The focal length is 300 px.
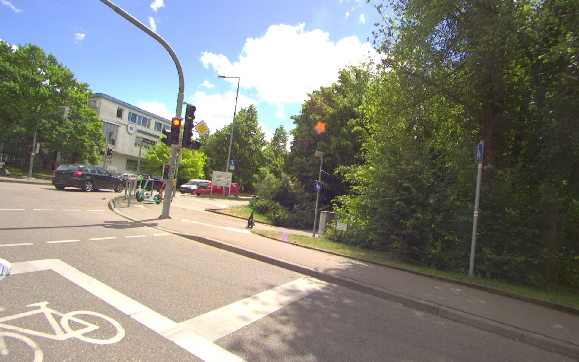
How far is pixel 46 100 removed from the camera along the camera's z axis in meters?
28.8

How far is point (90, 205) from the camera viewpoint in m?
11.1

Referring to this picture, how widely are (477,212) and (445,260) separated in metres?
1.59

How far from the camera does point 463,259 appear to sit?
24.4 feet

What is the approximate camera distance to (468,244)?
7584 mm

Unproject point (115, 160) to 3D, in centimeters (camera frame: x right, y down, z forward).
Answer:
(-2436, -390, 4136)

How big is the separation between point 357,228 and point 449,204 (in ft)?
17.9

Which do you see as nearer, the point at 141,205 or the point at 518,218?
the point at 518,218

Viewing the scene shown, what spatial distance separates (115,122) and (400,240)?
42342 mm

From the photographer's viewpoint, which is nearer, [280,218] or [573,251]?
[573,251]

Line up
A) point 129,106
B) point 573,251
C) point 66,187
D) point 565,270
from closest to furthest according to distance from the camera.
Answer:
point 565,270 < point 573,251 < point 66,187 < point 129,106

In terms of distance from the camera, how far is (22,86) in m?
28.6

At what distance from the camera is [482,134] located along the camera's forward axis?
915 centimetres

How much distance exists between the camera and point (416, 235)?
7692mm

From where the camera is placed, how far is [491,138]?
8755mm

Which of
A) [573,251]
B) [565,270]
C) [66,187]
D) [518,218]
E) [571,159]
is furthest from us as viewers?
[66,187]

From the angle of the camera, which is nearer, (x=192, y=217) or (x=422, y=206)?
(x=422, y=206)

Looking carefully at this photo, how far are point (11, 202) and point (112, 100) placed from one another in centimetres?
3481

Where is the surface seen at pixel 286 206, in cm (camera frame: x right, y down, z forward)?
(-31, 116, 2089)

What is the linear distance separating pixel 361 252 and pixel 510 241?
373cm

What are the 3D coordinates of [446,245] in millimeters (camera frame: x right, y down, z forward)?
(4337, 1517, 8297)

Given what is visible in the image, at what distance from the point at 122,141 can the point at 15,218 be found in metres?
38.4

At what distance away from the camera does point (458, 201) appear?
7.66 meters
